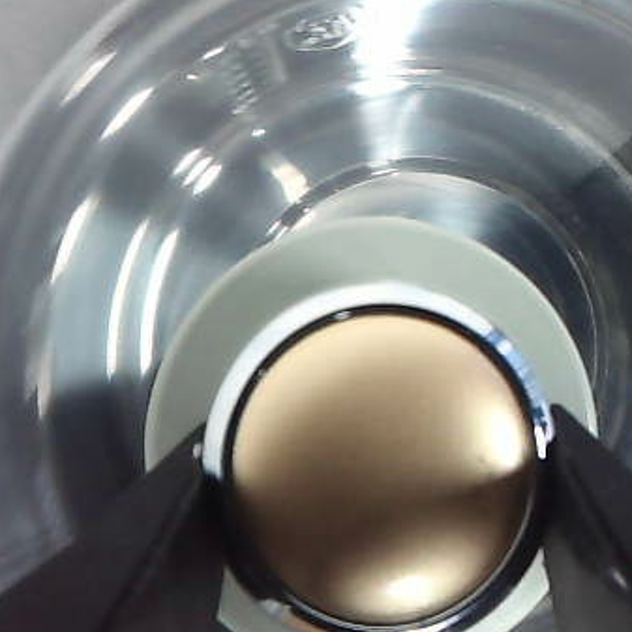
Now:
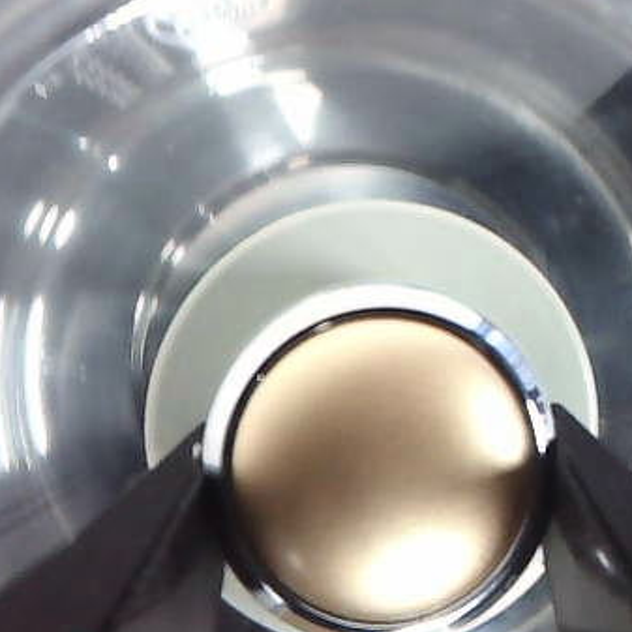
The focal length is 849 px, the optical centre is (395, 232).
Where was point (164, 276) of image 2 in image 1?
hidden
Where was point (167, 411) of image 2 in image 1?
moved
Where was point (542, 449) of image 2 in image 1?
moved
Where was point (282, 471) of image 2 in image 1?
moved
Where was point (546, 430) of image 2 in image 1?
moved
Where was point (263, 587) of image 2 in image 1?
moved
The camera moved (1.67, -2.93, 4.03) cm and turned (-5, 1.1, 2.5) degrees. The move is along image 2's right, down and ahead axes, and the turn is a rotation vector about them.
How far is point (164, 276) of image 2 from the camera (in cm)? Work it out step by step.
Match in image 1: hidden, so can't triangulate
Estimated depth ≈ 27.2 cm
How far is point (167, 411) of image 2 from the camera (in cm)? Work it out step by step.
Match in image 1: it moved, so can't triangulate
Estimated depth ≈ 12.9 cm
